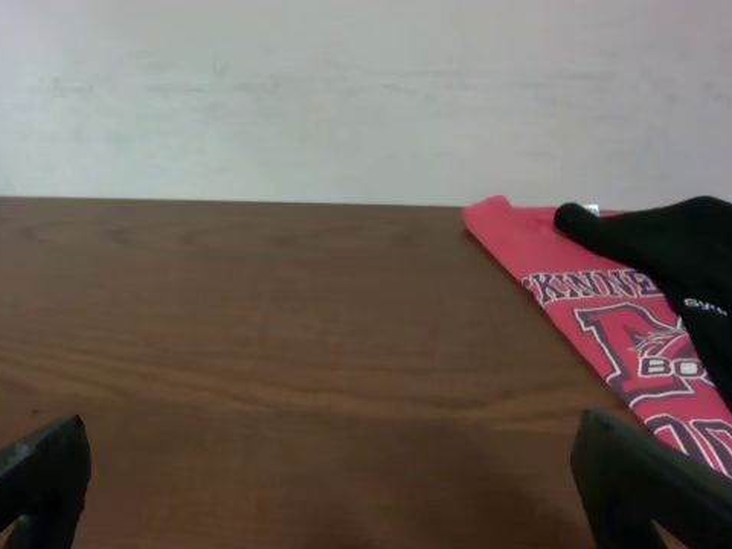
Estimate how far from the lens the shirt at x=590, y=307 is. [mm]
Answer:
419 mm
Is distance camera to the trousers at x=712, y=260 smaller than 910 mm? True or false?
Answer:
true
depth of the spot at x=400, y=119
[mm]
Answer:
555 mm
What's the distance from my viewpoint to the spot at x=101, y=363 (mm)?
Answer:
358 mm
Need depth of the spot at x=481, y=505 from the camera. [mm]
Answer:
270 mm
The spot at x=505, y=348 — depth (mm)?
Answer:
383 mm
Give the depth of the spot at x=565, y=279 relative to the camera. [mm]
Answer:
454 mm
